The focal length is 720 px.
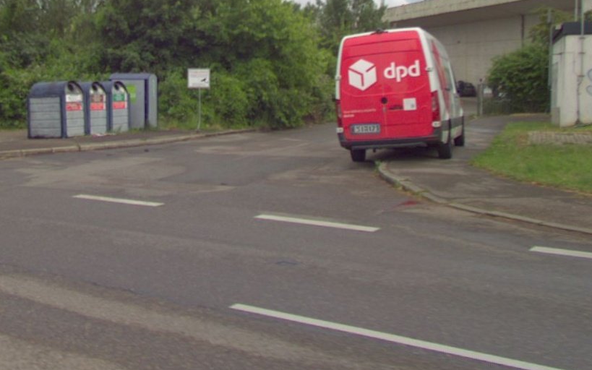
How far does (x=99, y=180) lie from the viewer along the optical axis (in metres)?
12.5

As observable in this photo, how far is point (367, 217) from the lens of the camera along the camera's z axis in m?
9.31

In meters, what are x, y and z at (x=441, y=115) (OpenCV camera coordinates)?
(2.61, -1.28, 14.29)

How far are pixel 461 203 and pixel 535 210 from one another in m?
0.97

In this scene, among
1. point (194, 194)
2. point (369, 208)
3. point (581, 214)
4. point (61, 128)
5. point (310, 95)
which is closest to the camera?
point (581, 214)

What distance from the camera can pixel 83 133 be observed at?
813 inches

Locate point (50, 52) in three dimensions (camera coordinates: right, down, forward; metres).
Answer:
(-10.66, -5.56, 30.14)

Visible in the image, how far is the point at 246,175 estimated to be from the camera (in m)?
13.9

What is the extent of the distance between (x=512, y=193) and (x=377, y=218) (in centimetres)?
235

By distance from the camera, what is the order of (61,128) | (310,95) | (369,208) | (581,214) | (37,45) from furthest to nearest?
(310,95) → (37,45) → (61,128) → (369,208) → (581,214)

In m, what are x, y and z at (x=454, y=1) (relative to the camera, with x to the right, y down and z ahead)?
(16.14, -18.72, 79.26)

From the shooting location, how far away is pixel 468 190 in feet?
36.1

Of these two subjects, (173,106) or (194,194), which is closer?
(194,194)

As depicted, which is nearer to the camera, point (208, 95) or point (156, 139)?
point (156, 139)

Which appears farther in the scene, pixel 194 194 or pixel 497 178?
pixel 497 178

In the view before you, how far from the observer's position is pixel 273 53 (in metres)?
29.6

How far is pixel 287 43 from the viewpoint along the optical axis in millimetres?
29258

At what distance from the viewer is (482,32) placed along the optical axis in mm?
82679

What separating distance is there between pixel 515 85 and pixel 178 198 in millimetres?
34296

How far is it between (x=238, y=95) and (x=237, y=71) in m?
2.48

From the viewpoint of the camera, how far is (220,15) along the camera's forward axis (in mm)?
30989

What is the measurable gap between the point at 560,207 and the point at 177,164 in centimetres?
791

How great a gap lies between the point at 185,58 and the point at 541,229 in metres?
23.3
